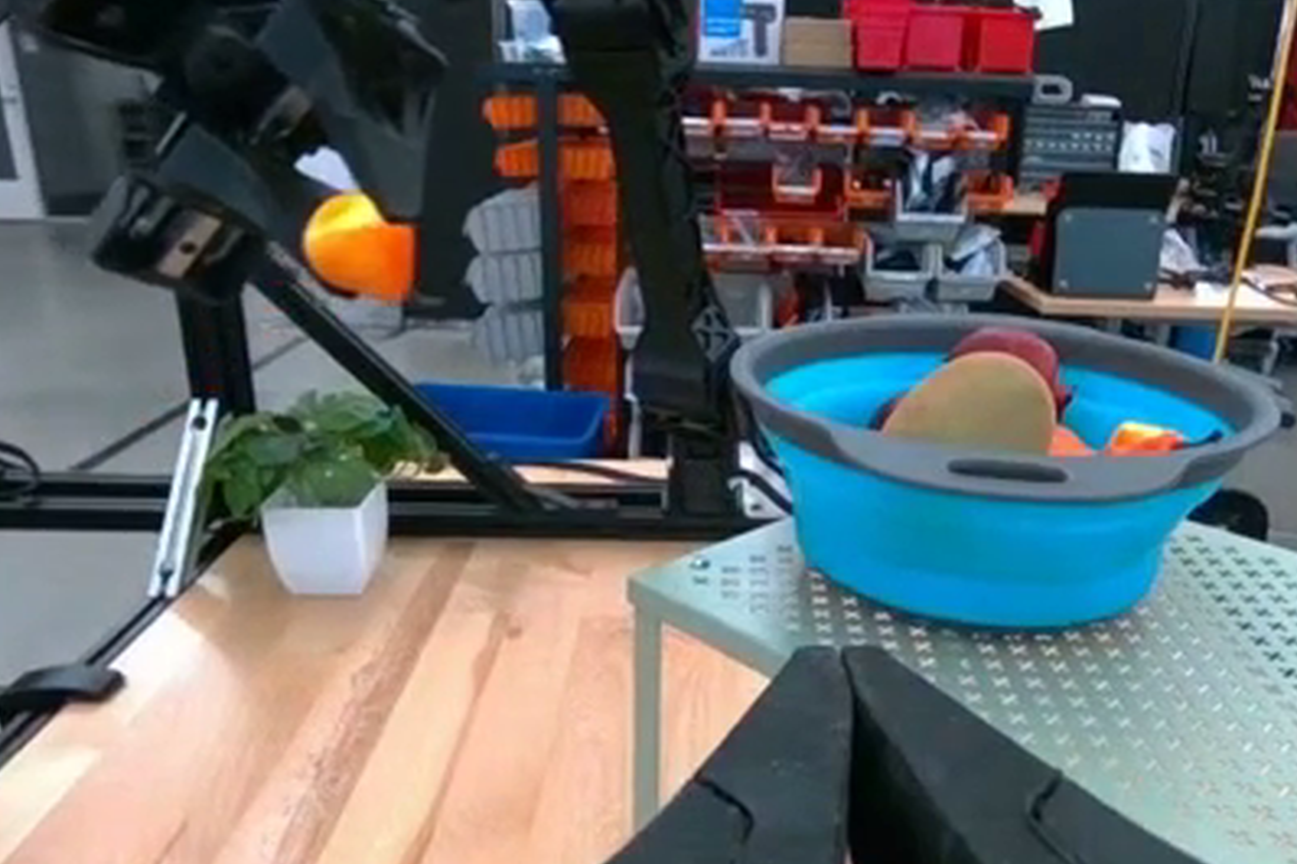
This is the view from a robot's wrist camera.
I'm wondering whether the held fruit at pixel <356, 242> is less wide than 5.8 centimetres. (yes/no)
Yes
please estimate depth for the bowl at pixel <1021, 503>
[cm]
31.8 centimetres
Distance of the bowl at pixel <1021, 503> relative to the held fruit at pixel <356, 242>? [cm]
21.8 centimetres
